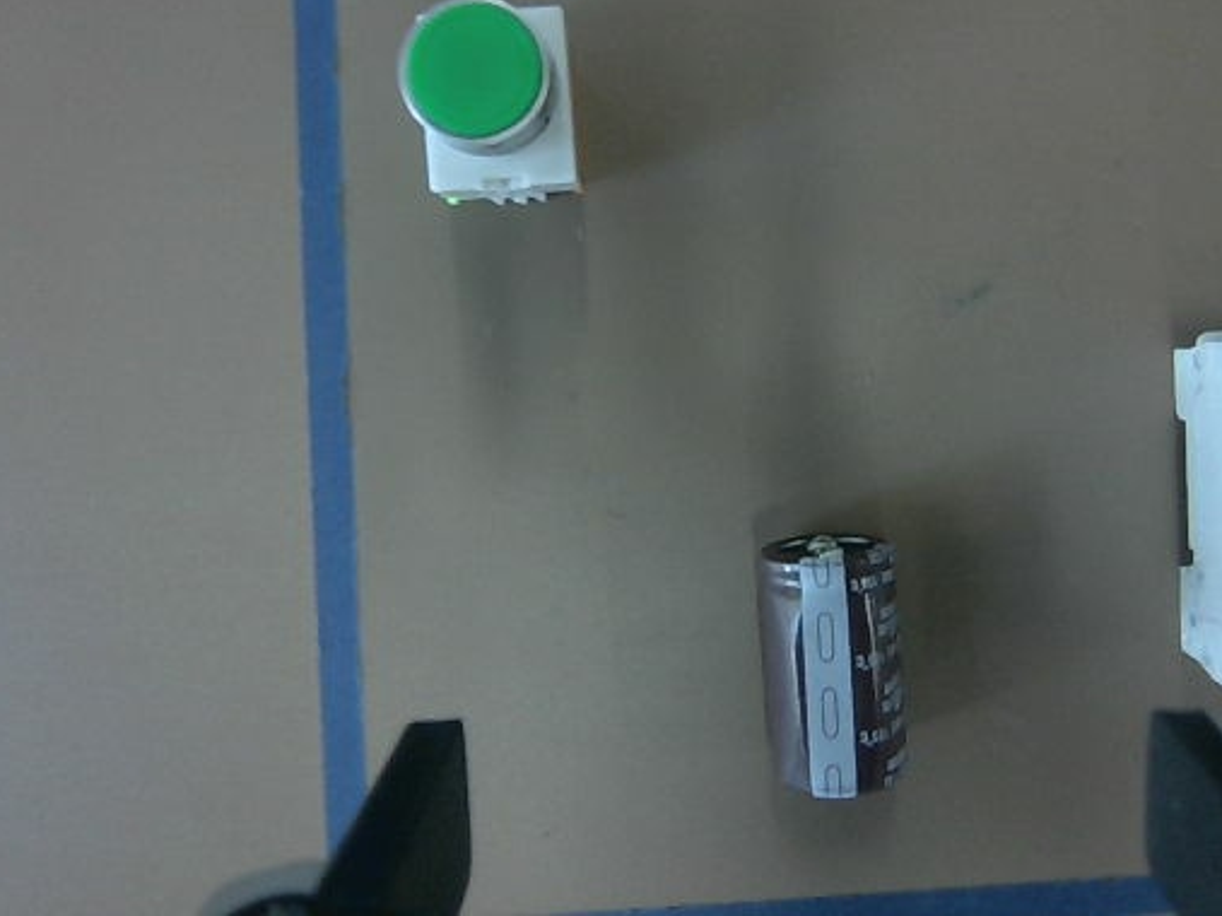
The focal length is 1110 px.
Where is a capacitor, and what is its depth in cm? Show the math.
Location: (835, 697)
Endpoints: (822, 536), (842, 796)
Span in pixels = √((842 − 822)² + (796 − 536)²) = 261 px
Real span ≈ 5.7 cm
Distance from the camera = focal length × real span / span in pixels = 1110 × 5.7 / 261 = 24.2 cm
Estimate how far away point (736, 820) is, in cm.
27.3
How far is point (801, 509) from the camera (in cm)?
27.2
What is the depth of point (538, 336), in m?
0.27
